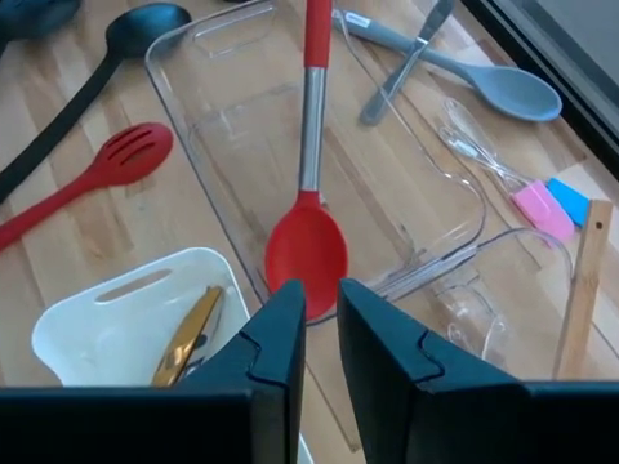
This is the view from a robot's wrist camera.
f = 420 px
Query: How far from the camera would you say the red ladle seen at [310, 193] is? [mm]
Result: 371mm
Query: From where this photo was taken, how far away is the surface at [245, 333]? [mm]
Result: 75mm
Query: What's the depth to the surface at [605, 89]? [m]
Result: 1.566m
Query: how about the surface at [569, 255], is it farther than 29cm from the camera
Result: Yep
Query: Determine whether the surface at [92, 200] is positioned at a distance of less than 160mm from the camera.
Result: Nope
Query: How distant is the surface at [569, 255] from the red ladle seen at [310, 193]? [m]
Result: 0.248m
